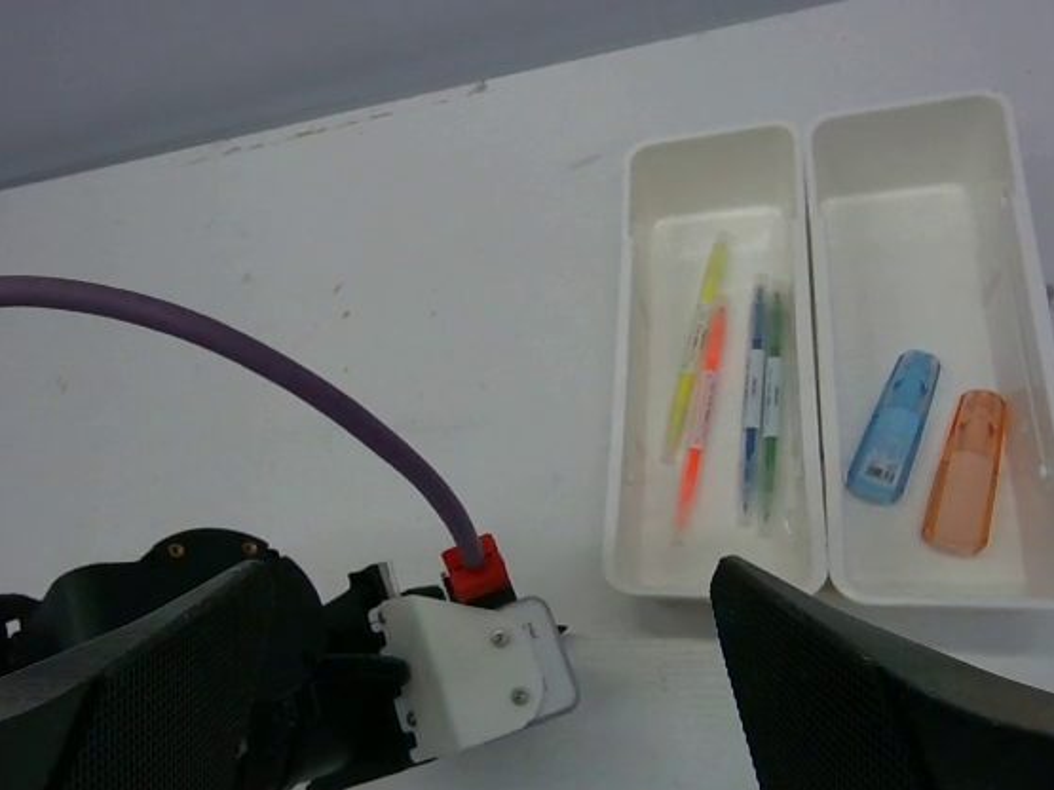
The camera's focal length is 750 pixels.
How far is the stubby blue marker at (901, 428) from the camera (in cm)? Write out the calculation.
True span ~ 2.6 cm
Edges: (870, 418), (922, 435)
Span in pixels = sqrt((922 - 870)**2 + (435 - 418)**2) = 55 px
Depth = focal length * true span / span in pixels = 750 * 2.6 / 55 = 35.5 cm
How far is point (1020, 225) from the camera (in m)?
0.349
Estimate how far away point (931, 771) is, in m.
0.076
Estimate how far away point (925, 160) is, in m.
0.417
